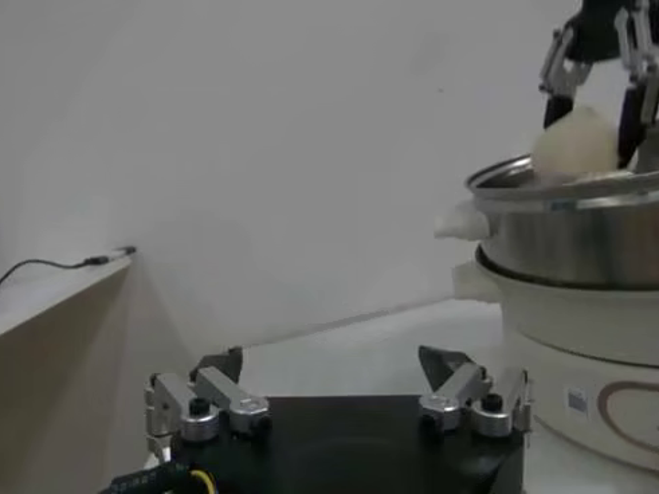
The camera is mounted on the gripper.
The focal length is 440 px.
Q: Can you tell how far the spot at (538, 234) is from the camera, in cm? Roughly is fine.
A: 32 centimetres
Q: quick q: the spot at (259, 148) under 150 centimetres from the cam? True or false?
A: true
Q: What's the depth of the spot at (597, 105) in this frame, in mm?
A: 667 millimetres
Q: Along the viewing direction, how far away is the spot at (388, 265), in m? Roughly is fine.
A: 0.73 metres
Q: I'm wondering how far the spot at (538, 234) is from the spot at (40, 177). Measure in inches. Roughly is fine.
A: 30 inches
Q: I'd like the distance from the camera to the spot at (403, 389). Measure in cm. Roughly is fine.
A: 51 centimetres
